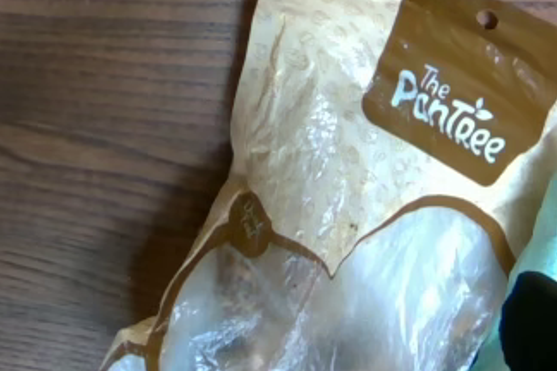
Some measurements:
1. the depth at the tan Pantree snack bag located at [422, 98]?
18.2 cm.
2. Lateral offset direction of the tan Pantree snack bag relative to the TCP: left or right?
Right.
